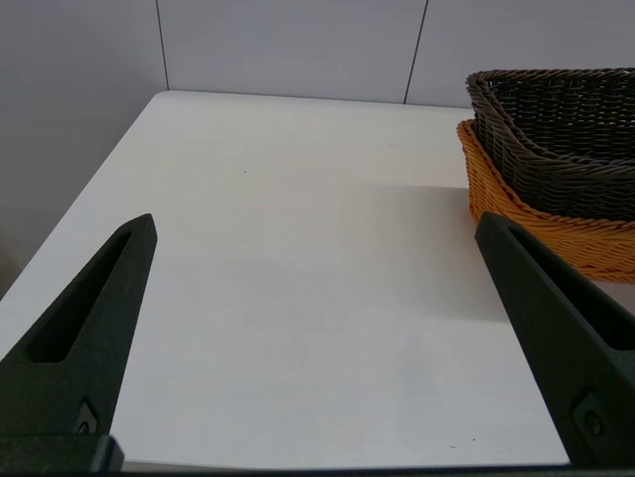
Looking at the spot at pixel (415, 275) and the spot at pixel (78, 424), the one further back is the spot at pixel (415, 275).
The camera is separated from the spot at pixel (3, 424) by 6.0 cm.
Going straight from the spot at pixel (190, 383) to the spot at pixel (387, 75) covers 59.8 cm.
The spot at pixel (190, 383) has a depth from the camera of 29.8 cm.
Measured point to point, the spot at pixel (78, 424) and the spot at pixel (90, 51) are 76.1 cm apart.
